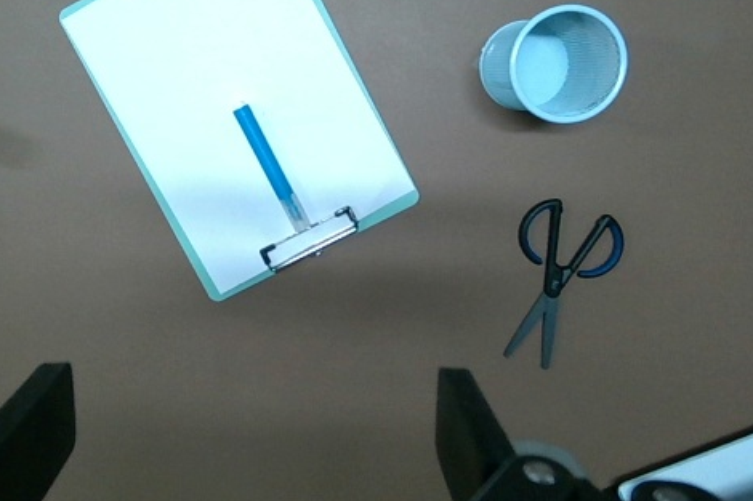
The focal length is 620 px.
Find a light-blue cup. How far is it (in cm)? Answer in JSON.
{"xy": [556, 66], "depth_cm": 55.5}
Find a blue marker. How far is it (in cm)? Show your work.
Position in the image: (292, 207)
Endpoints: (239, 107), (304, 229)
Span in the image = √((304 − 239)² + (229 − 107)²) = 138 px
True span ≈ 12.8 cm
Distance = focal length × true span ÷ span in the image = 620 × 12.8 ÷ 138 = 57.5 cm
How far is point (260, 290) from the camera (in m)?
0.593
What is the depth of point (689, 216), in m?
0.575
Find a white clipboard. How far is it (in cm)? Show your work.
Position in the image: (218, 28)
Endpoints: (135, 158), (345, 49)
Span in the image = √((345 − 135)² + (158 − 49)²) = 237 px
True span ≈ 22.1 cm
Distance = focal length × true span ÷ span in the image = 620 × 22.1 ÷ 237 = 57.8 cm
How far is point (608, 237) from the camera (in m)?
0.577
